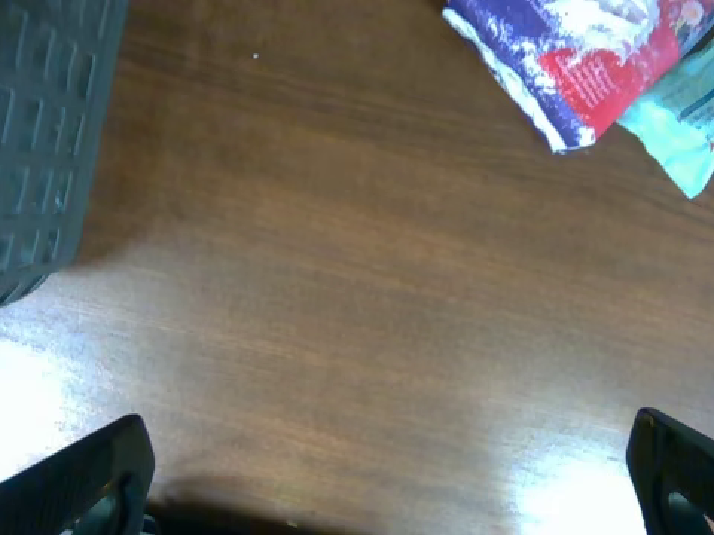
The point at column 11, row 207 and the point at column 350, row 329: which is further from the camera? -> The point at column 350, row 329.
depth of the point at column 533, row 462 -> 36.8 centimeters.
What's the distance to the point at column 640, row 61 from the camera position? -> 27.6 centimeters.
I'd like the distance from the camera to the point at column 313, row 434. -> 37.4 centimeters.
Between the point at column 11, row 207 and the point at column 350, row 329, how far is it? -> 21.8 centimeters.
